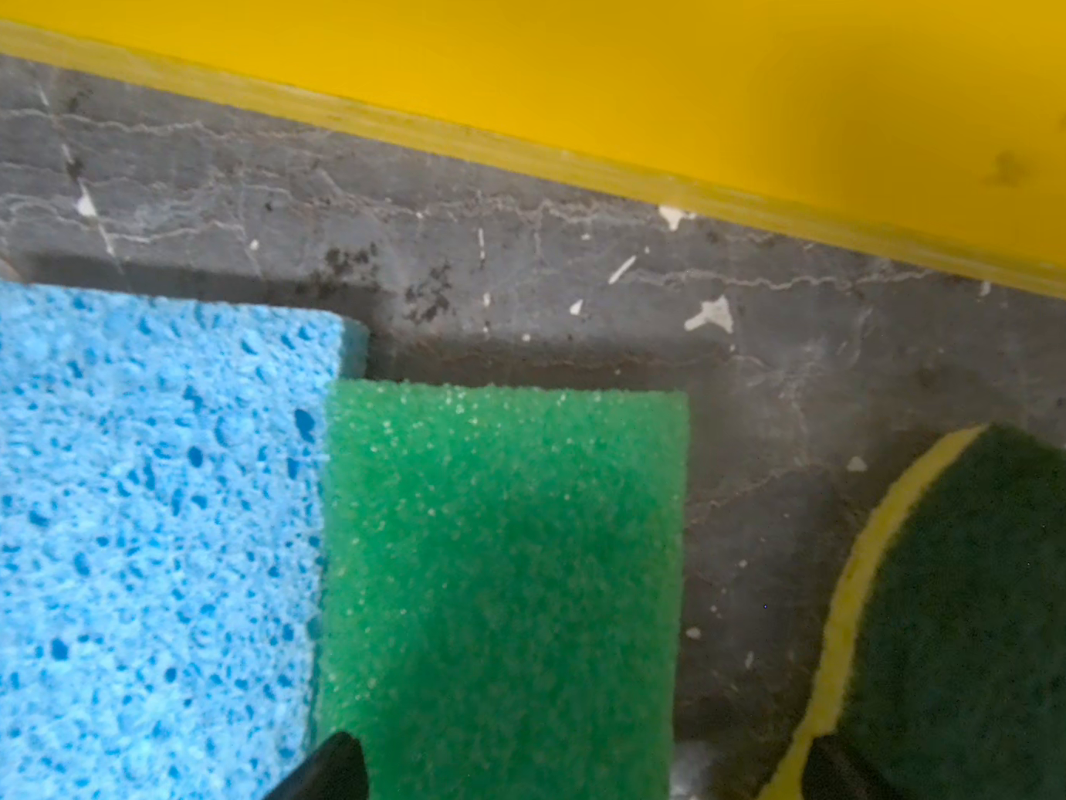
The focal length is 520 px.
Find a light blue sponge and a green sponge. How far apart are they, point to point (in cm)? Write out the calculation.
Light blue sponge: pixel (123, 554), depth: about 10.0 cm
Green sponge: pixel (504, 600), depth: about 9.6 cm
Offset in the image plane: about 7.4 cm
Depth offset = 10.0 - 9.6 = 0.4 cm
Total distance = sqrt(offset in the image plane^2 + depth offset^2) = sqrt(7.4^2 + 0.4^2) = 7.4 cm
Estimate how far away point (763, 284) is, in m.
0.118
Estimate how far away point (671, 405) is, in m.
0.098
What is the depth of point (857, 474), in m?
0.119
